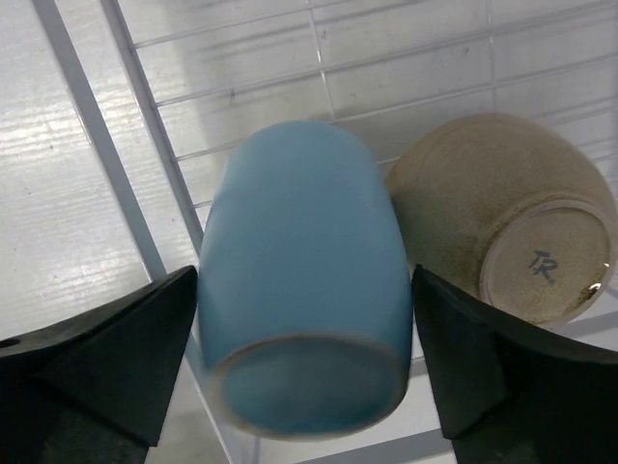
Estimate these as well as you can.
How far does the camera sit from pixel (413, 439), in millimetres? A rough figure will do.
Approx. 323 millimetres

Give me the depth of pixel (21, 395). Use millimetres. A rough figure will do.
Approx. 63 millimetres

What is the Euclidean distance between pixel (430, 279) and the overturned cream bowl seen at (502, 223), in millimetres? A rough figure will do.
Approx. 41 millimetres

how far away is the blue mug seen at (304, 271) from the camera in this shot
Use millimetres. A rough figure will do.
Approx. 114 millimetres

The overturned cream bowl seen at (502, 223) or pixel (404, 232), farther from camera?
Pixel (404, 232)

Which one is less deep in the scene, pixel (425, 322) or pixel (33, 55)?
Pixel (425, 322)

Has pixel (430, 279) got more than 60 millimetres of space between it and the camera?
Yes

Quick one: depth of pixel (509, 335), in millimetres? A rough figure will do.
Approx. 81 millimetres

